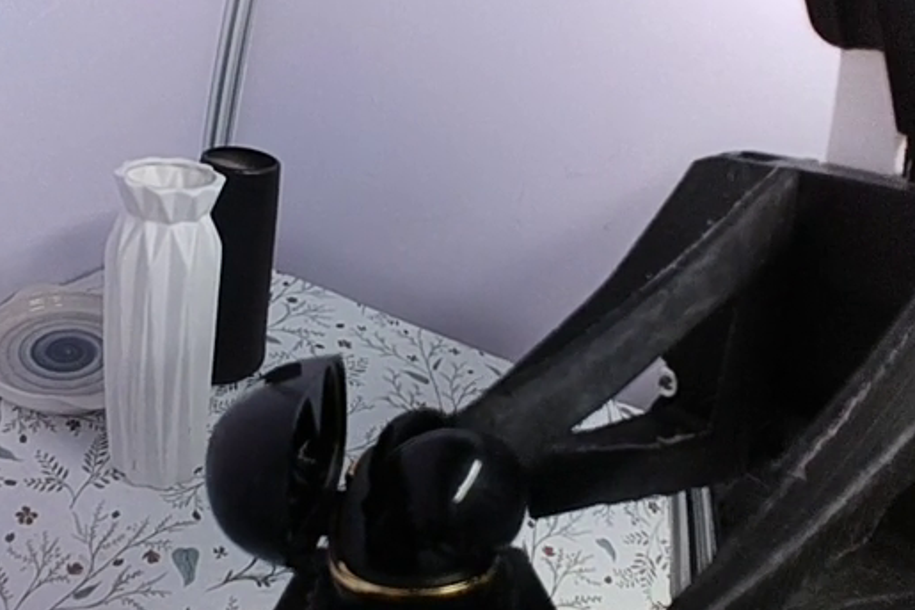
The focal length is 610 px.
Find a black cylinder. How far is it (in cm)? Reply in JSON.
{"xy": [246, 210], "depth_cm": 49.2}
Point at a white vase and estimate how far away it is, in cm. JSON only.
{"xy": [162, 248], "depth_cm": 34.4}
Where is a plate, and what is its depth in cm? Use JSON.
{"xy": [36, 345], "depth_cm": 50.4}
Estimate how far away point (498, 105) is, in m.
0.690
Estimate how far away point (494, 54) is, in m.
0.673
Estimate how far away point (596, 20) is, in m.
0.622
